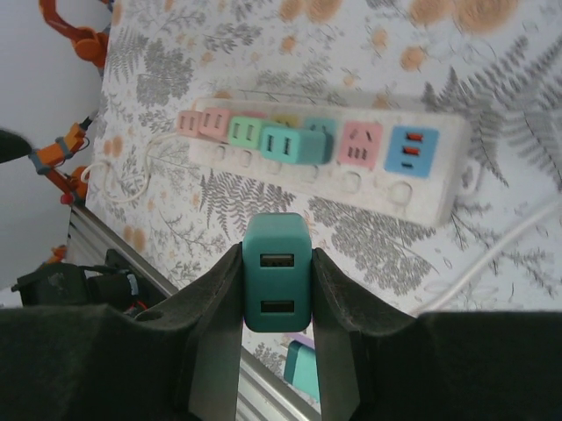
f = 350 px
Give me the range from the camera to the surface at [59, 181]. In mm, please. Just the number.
723
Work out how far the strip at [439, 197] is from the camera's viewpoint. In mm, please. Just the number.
233
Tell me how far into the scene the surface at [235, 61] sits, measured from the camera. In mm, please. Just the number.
412
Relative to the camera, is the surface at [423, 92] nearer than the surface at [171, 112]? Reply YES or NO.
YES
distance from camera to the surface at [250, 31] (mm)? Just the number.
396
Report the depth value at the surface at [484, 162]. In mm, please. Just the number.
243
